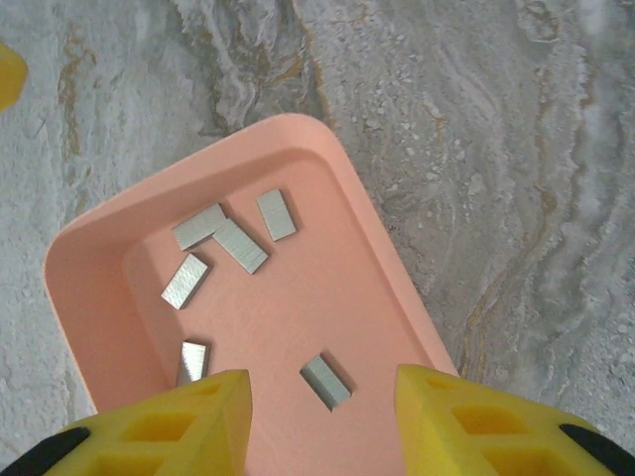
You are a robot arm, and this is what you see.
Guess how far pixel (x=318, y=434) is from the lens. (Unit: inches) Round it. Leave out the unit.

7

Could you estimate how far the staples at (x=241, y=245) is from the camera? (Unit: inches) Round it. Leave out the unit.

7

Tell me the distance between the camera and the salmon-pink tray at (x=337, y=288). (Unit: inches) Round it. Leave out the unit.

7

